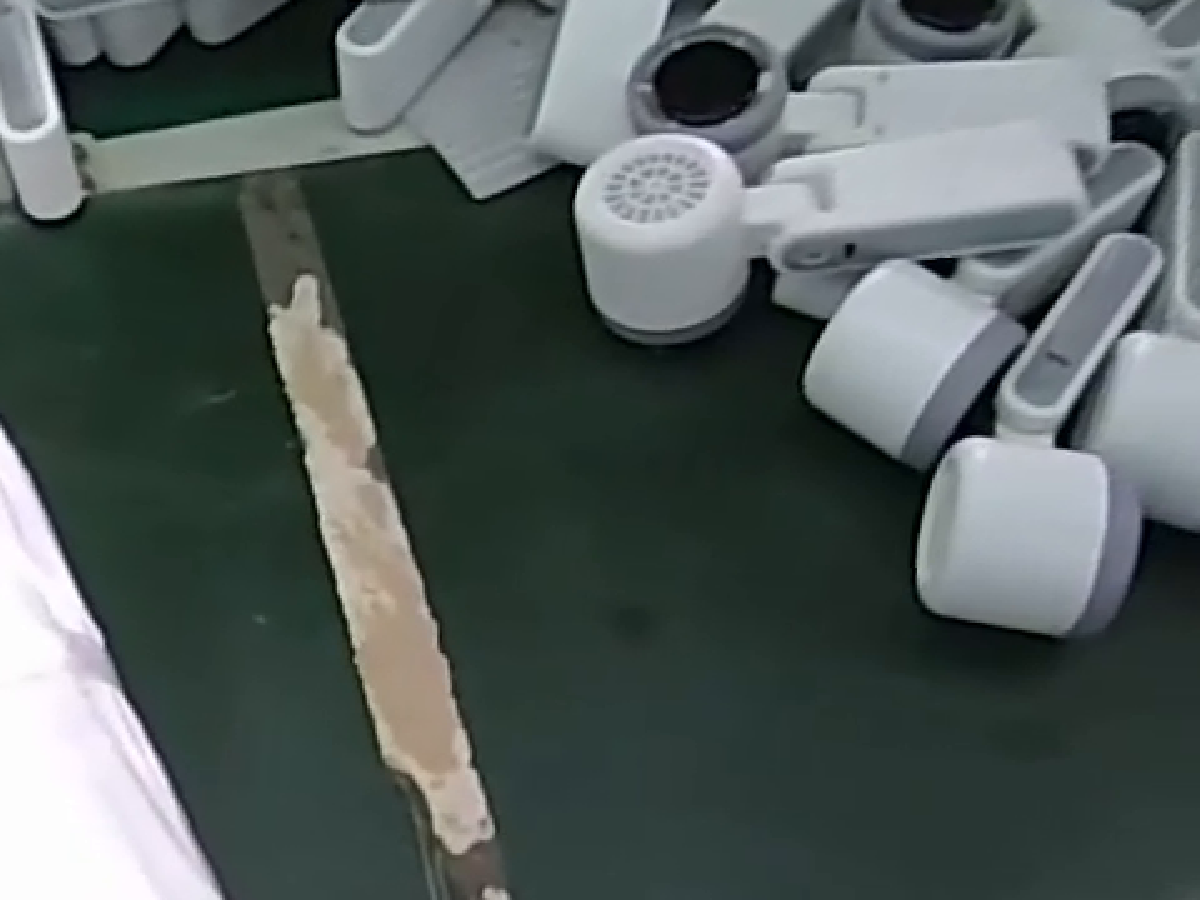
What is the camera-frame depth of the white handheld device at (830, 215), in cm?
52.3
